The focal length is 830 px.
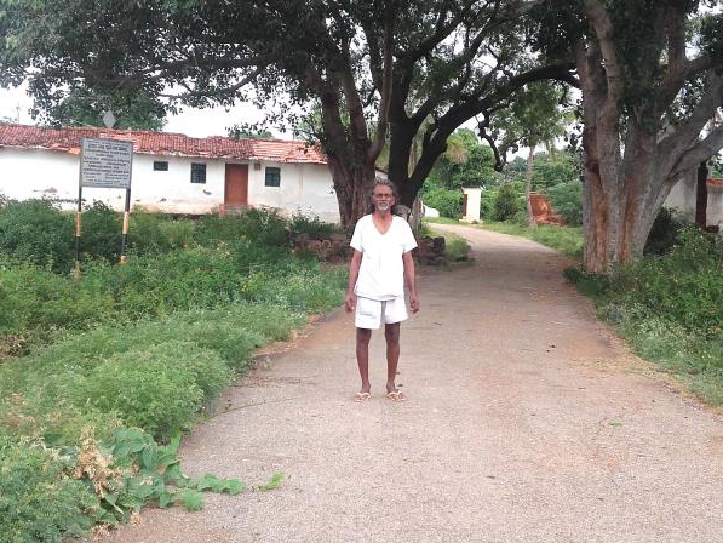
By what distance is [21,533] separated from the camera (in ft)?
10.9

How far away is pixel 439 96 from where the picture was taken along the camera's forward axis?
19.9 metres

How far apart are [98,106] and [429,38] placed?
7211 mm

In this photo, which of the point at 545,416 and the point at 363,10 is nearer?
the point at 545,416

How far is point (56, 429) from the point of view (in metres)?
4.28

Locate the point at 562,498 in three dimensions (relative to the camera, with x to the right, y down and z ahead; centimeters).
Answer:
(109, 123, 455)

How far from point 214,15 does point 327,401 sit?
8336 mm

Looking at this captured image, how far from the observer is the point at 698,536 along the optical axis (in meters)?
4.12

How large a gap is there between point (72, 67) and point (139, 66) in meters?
1.24

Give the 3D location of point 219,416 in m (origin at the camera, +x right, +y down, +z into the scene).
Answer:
(-1.02, 1.04, 5.97)

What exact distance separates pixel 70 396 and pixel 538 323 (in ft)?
23.6

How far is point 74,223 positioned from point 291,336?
7128 mm

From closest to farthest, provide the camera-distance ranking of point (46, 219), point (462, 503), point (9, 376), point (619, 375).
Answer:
point (462, 503) → point (9, 376) → point (619, 375) → point (46, 219)

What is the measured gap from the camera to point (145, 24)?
13483 millimetres

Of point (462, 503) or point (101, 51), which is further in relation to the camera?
point (101, 51)

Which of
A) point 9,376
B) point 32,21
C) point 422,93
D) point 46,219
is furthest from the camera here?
point 422,93

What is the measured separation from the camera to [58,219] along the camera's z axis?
14523 mm

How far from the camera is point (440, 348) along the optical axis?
8.94m

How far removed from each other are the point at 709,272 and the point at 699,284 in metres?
0.74

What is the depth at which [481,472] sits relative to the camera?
195 inches

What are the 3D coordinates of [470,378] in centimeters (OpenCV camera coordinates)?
(97, 96, 747)

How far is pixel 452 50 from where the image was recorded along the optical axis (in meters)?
20.2

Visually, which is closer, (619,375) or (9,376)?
(9,376)
